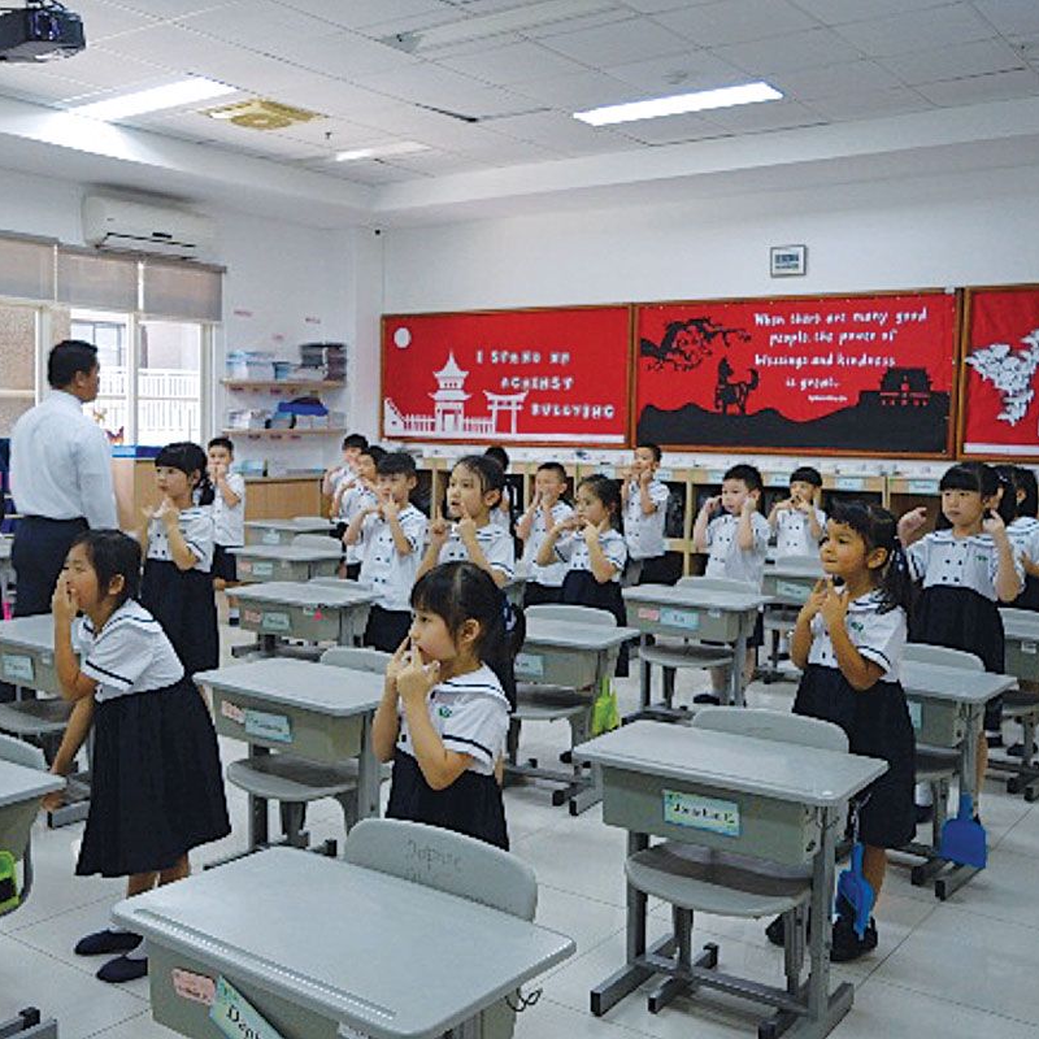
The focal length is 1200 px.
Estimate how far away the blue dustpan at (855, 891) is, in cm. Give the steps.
Opposite edges: (862, 845), (858, 936)
True span ≈ 23.1 cm
Apparent span = √((862 - 858)² + (936 - 845)²) = 91 px
Depth = focal length · true span / apparent span = 1200 · 23.1 / 91 = 304.6 cm
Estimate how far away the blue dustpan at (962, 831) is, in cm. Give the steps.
Opposite edges: (964, 791), (964, 866)
True span ≈ 22.8 cm
Apparent span = 866 - 791 = 75 px
Depth = focal length · true span / apparent span = 1200 · 22.8 / 75 = 364.8 cm
